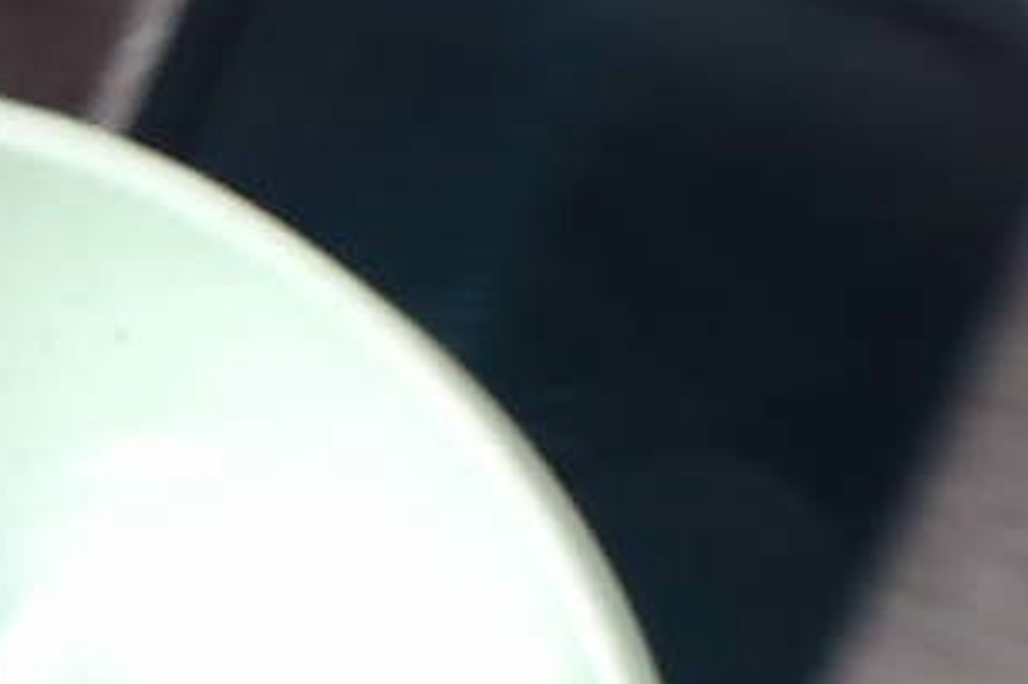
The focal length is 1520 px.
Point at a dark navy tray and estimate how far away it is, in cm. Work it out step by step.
Pixel: (696, 143)
Opposite edges: (162, 61), (929, 435)
Size in the image = √((929 − 162)² + (435 − 61)²) = 853 px
Actual size ≈ 15.8 cm
Distance from the camera = focal length × actual size ÷ size in the image = 1520 × 15.8 ÷ 853 = 28.2 cm
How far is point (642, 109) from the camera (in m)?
0.271
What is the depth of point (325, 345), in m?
0.133
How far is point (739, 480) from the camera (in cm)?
26.6
